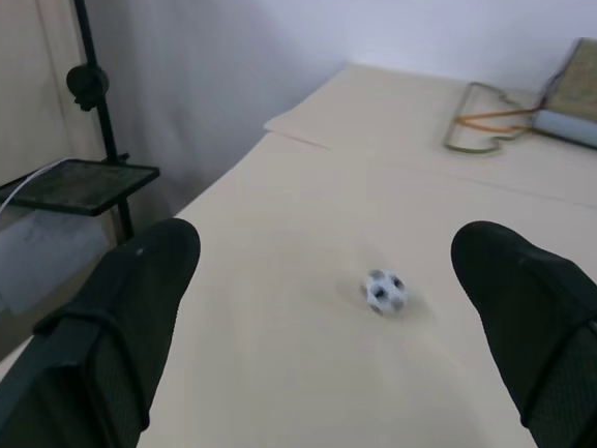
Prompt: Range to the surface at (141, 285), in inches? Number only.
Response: 2.9

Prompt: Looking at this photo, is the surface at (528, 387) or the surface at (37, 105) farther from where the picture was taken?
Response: surface at (37, 105)

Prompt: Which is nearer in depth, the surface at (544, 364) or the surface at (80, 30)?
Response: surface at (544, 364)

